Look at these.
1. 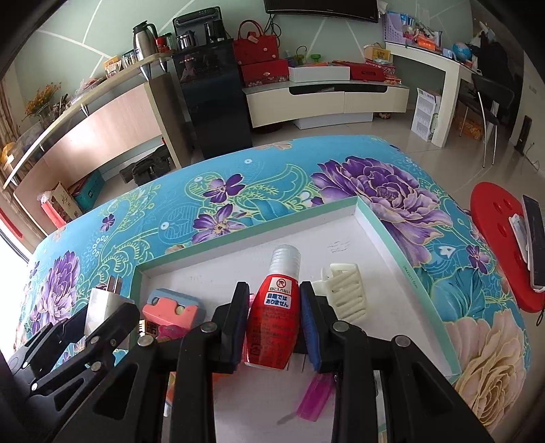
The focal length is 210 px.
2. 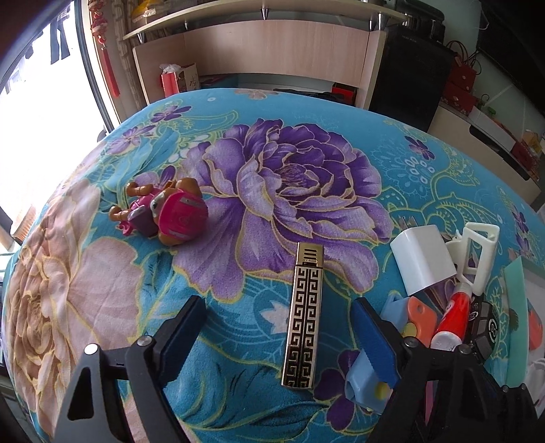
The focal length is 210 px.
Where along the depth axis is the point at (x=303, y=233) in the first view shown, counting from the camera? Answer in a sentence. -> The camera is 24.7 cm from the point at (x=303, y=233) in the first view shown.
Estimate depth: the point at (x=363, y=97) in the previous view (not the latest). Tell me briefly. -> 114.1 cm or so.
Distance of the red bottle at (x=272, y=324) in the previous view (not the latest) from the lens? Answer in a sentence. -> The camera is 9.7 cm from the red bottle at (x=272, y=324) in the previous view (not the latest).
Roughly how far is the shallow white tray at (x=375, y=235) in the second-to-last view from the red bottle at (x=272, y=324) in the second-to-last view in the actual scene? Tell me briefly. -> Somewhere around 17.6 cm.
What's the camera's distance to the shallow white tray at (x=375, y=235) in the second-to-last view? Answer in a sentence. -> The camera is 21.9 cm from the shallow white tray at (x=375, y=235) in the second-to-last view.
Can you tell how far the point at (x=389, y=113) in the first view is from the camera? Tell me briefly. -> 136.7 cm.
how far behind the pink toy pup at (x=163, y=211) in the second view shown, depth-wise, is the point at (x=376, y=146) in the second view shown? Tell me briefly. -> Around 9.3 cm deeper.
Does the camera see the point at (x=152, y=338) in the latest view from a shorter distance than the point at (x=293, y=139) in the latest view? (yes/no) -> yes
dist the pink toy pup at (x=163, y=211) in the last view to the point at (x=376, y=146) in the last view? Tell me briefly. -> Estimated: 22.6 cm.
